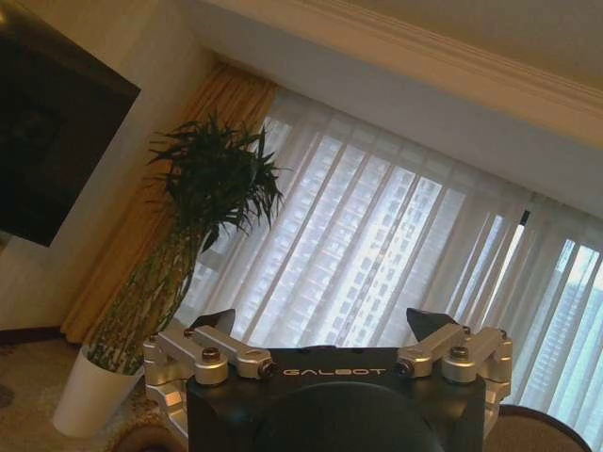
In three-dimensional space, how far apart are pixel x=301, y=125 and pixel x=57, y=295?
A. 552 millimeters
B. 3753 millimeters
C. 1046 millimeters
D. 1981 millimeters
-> D.
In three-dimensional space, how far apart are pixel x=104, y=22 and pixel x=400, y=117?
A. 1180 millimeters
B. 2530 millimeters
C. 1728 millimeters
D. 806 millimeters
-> C.
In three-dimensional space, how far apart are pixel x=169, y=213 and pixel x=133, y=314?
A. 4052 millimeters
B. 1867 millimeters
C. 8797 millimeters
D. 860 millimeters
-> D.
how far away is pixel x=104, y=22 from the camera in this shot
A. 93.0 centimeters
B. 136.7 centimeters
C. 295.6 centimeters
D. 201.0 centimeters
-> D.
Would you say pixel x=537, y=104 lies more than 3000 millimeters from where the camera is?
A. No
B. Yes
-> A.
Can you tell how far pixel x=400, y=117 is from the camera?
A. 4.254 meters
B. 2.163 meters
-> B.
